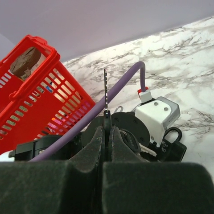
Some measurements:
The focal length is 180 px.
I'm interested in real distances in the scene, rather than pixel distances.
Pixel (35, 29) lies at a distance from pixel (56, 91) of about 47.9 centimetres.
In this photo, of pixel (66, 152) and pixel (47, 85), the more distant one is pixel (47, 85).
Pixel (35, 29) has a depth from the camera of 80.4 centimetres.
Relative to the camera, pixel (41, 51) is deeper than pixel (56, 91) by 13.6 centimetres.
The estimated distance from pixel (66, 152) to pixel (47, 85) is 27.1 centimetres.
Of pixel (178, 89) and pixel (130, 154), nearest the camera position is pixel (130, 154).
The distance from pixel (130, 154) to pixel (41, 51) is 62.4 centimetres.
